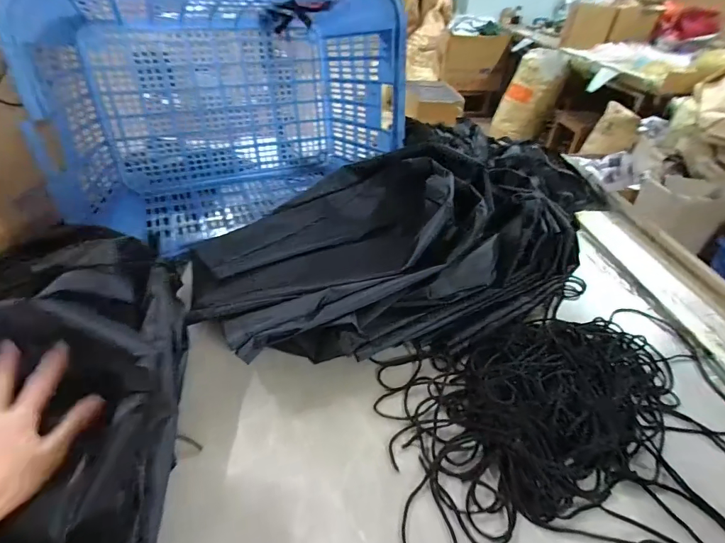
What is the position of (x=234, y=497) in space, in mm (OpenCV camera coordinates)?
(-130, 229, 400)

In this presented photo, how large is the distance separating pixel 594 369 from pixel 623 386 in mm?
43

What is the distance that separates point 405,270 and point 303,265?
15.9cm

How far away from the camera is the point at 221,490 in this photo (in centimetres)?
40.3

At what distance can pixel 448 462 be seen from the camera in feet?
1.433

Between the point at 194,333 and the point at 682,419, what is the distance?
640 millimetres

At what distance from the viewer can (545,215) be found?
0.657 metres

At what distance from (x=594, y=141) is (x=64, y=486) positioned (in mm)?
2224

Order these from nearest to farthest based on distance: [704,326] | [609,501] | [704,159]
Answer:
[609,501]
[704,326]
[704,159]

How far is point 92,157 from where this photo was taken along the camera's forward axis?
0.723 meters

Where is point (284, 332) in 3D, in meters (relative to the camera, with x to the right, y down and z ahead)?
(-0.096, 0.074, 0.484)

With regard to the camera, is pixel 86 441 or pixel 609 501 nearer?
pixel 86 441

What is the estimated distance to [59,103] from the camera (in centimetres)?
62.1

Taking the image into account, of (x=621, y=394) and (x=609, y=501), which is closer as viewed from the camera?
(x=609, y=501)

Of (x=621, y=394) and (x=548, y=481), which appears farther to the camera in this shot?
(x=621, y=394)

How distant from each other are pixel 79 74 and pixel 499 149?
858mm

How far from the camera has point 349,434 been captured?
0.455 metres

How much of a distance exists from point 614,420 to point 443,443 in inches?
8.01

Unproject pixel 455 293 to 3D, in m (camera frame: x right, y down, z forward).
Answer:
(0.130, 0.030, 0.556)

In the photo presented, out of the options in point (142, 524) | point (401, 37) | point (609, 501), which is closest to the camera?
point (142, 524)

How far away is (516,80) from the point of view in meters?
2.494

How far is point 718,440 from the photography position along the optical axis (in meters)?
0.464

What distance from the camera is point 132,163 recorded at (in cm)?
83.2
